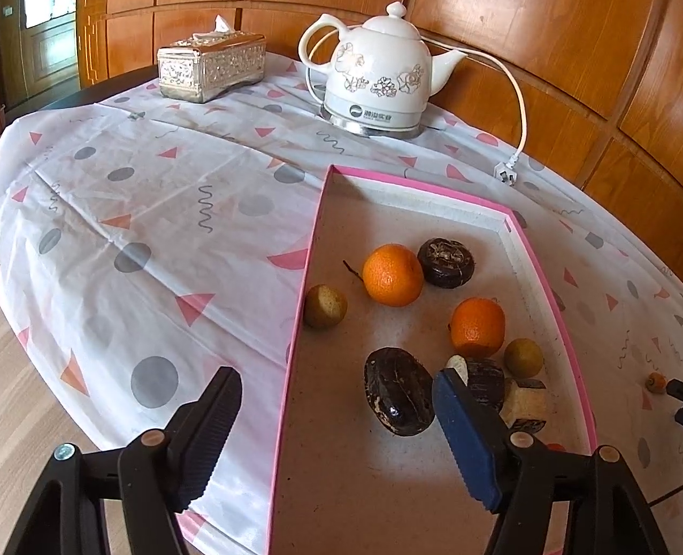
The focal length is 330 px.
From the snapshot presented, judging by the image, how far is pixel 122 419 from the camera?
0.487 feet

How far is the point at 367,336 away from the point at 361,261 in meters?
0.06

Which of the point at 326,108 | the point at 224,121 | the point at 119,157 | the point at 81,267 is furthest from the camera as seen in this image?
the point at 326,108

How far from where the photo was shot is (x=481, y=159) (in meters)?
0.44

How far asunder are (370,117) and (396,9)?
167 millimetres

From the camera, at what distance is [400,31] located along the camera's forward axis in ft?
1.11

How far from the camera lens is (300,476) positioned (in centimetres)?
13.7

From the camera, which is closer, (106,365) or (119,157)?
(106,365)

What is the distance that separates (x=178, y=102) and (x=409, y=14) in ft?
1.34

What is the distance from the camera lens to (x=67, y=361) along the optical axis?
0.532 feet

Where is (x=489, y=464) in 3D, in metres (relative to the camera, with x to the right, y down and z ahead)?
(0.035, 0.044, 0.063)

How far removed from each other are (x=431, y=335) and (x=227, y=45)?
1.691ft

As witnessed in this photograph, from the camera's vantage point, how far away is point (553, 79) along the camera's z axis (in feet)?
1.18

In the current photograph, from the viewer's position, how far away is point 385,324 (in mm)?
208

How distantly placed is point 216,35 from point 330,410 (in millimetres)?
568

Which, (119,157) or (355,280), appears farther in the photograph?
(119,157)

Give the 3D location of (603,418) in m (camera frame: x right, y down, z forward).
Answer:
(0.215, 0.114, 0.186)

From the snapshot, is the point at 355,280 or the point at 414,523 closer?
the point at 414,523

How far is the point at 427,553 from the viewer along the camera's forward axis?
116 millimetres

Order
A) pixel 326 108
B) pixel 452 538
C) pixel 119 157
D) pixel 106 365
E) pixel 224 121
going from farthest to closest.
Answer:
pixel 326 108
pixel 224 121
pixel 119 157
pixel 106 365
pixel 452 538

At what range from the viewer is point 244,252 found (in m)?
0.23

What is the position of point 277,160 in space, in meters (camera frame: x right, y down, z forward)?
(-0.066, -0.122, 0.321)

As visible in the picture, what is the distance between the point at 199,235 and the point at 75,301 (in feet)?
0.36
